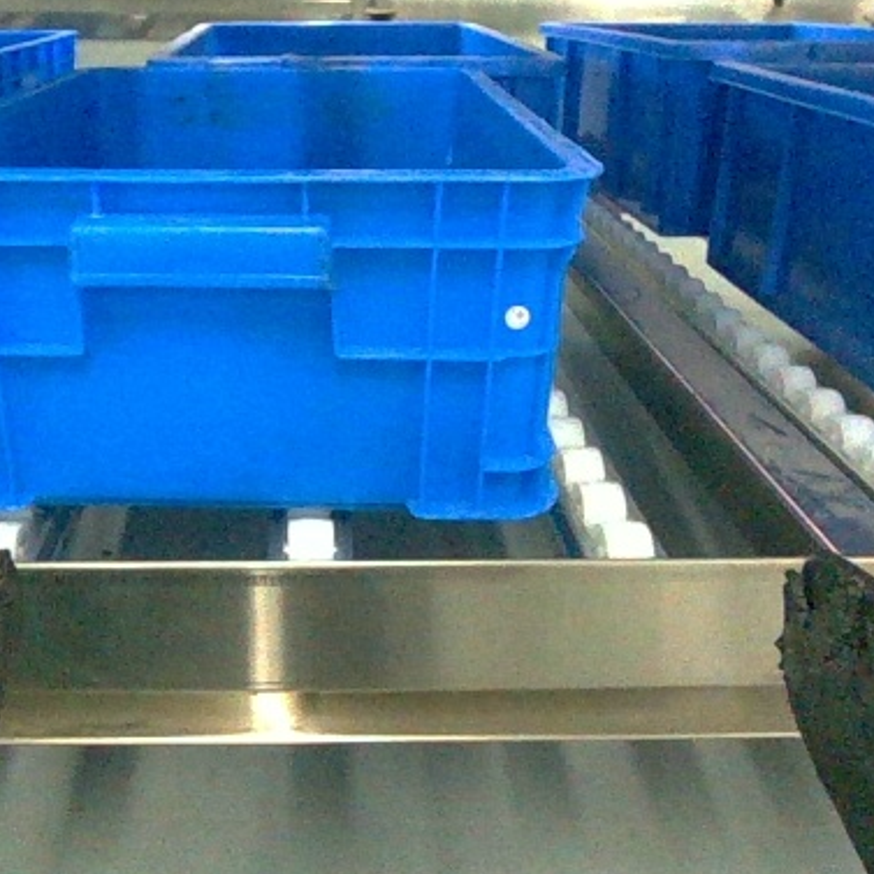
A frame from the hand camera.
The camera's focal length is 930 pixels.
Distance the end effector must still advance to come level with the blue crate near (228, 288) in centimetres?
About 27.5 cm along the axis.
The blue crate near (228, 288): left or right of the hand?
The answer is left.
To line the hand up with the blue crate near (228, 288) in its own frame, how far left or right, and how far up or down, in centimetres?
It's 4.8 cm left and 9.3 cm down in the gripper's frame.
